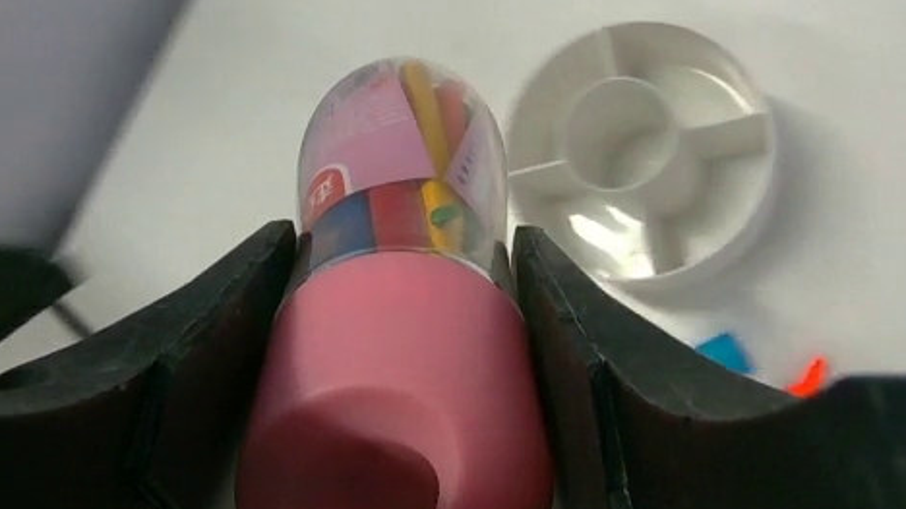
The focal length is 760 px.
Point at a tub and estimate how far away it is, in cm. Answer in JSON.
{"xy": [649, 233], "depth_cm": 43.1}
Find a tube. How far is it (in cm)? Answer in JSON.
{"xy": [407, 366], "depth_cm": 9.5}
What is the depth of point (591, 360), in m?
0.082
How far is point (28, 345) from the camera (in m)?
0.717
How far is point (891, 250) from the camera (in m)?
0.422
